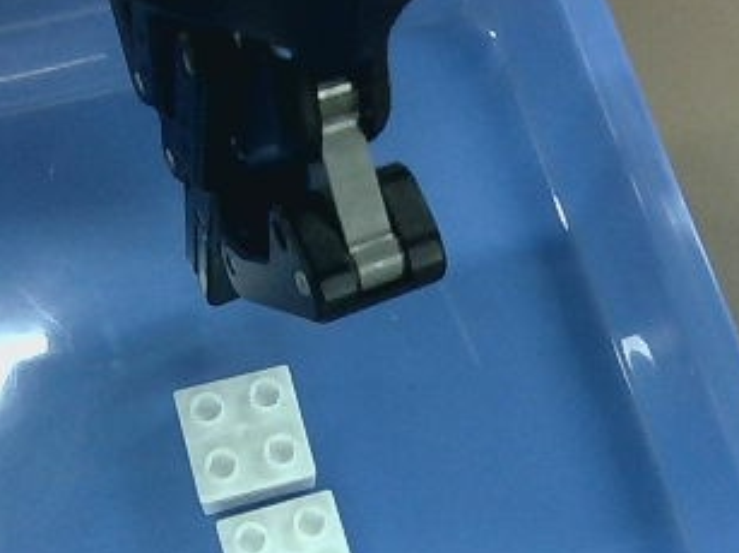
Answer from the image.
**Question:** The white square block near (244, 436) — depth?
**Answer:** 29.8 centimeters

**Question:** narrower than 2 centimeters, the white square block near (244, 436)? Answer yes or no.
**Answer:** no

